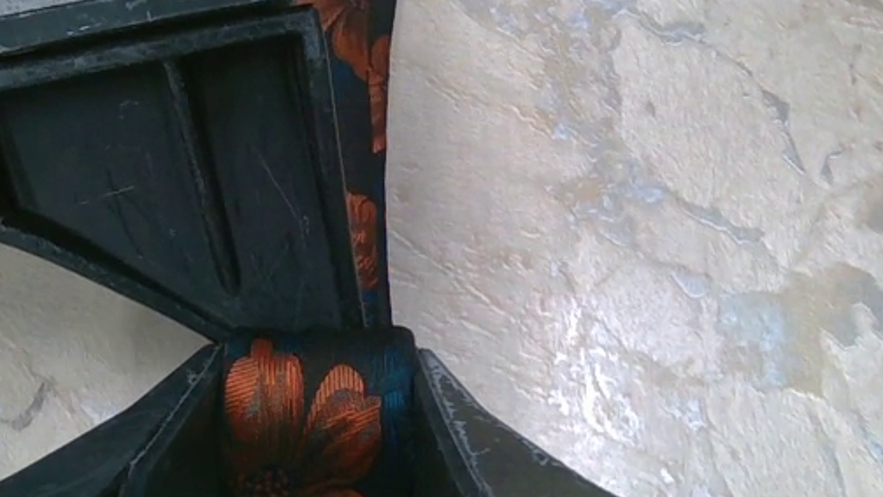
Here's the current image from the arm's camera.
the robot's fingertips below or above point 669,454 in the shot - above
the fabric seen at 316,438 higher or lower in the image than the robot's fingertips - lower
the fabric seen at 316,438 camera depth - 12.9 cm
